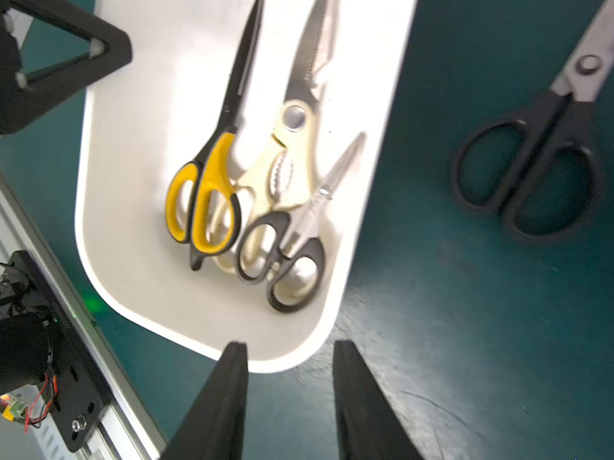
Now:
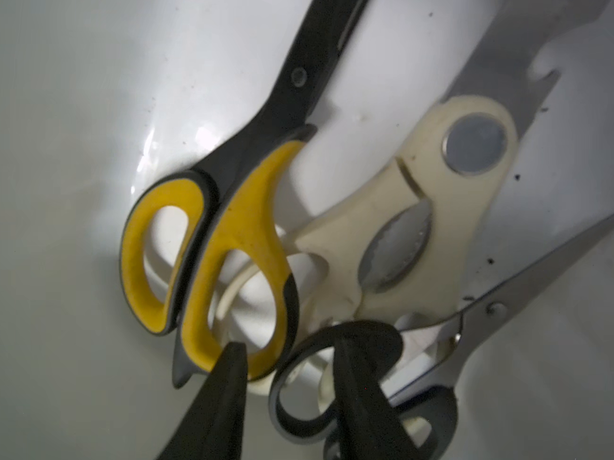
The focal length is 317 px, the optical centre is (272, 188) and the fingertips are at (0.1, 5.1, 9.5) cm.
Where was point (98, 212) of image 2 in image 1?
[155, 191]
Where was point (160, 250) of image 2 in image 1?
[182, 204]
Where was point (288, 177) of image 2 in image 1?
[230, 154]
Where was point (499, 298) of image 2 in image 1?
[324, 187]
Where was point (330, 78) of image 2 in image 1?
[239, 106]
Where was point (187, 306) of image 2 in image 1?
[193, 222]
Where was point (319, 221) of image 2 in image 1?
[247, 171]
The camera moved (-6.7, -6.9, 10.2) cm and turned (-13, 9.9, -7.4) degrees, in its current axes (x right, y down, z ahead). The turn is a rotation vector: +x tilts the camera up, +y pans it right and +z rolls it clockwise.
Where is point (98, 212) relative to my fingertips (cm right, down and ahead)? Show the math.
Same point in image 1: (155, 191)
Lens distortion: small
Corrected for the turn = (155, 191) rotated by (13, -9.9, 7.4) degrees = (88, 94)
Disparity in y = 94 - 212 = -118 px
Pixels from centre = 94 - 188 = -94 px
Depth = (focal length * move down - pixels from centre * move ahead) / disparity = (317 * (-6.9) - (-94) * 10.2) / (-118) = (-2187.3 - (-958.8)) / (-118) = -1228.5 / (-118) = 10.4 cm
Right of the camera = (x - centre x) * depth / focal length = (98 - 272) * 10.4 / 317 = -5.7 cm
Down from the camera = (y - centre y) * depth / focal length = (212 - 188) * 10.4 / 317 = 0.8 cm
From the fingertips = (right, down, depth) - fingertips = (-5.7, 0.8, 10.4) - (0.1, 5.1, 9.5) = (-5.8, -4.3, 0.9) cm
Would closing now pinch that exact spot? no
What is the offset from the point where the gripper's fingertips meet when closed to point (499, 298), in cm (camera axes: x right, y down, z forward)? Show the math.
Same point in image 1: (324, 187)
Lens distortion: small
Corrected for the turn = (324, 187) rotated by (13, -9.9, 7.4) degrees = (274, 118)
Disparity in x = 274 - 499 = -225 px
Pixels from centre = 274 - 272 = 2 px
Depth = (focal length * move right - pixels from centre * move ahead) / disparity = (317 * (-6.7) - 2 * 10.2) / (-225) = (-2123.9 - 20.4) / (-225) = -2144.3 / (-225) = 9.5 cm
Right of the camera ≈ 6.8 cm
Down from the camera ≈ 3.1 cm
From the fingertips = (right, down, depth) - fingertips = (6.8, 3.1, 9.5) - (0.1, 5.1, 9.5) = (6.7, -2.0, 0.0) cm
Would closing now pinch that exact spot? no
